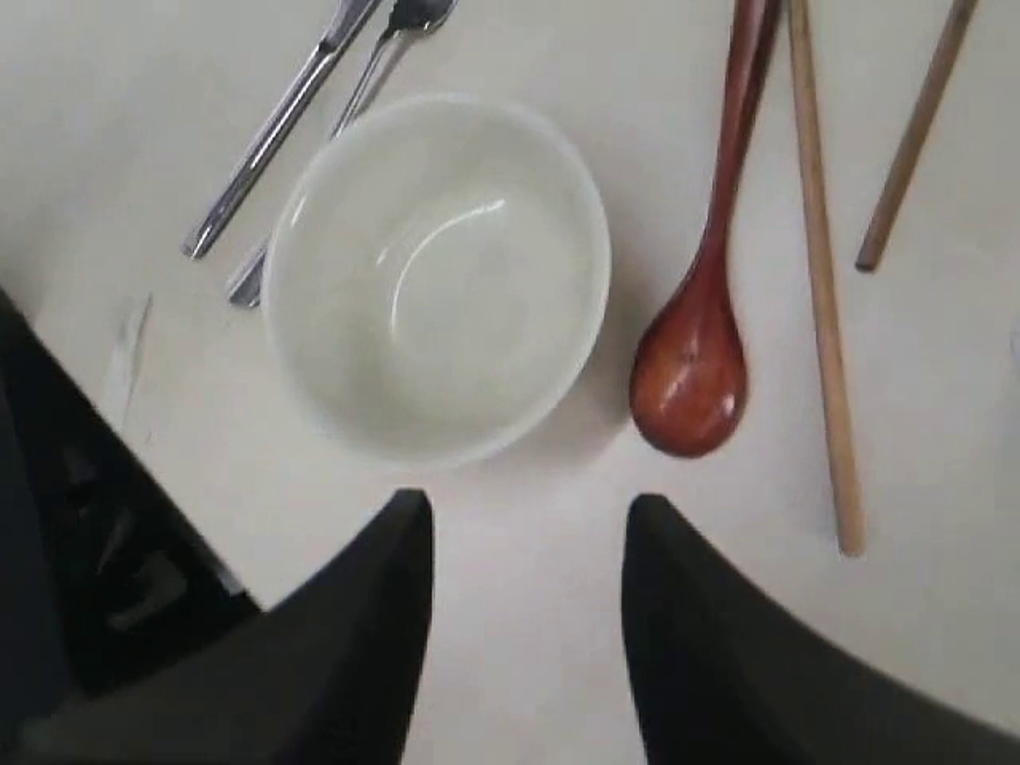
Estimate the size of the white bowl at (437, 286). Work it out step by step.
Actual span ≈ 12.5 cm
Edges: (399, 466), (473, 99)
Apparent span = √((473 − 399)² + (466 − 99)²) = 374 px
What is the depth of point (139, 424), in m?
0.364
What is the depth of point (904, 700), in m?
0.066
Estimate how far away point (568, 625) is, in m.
0.282
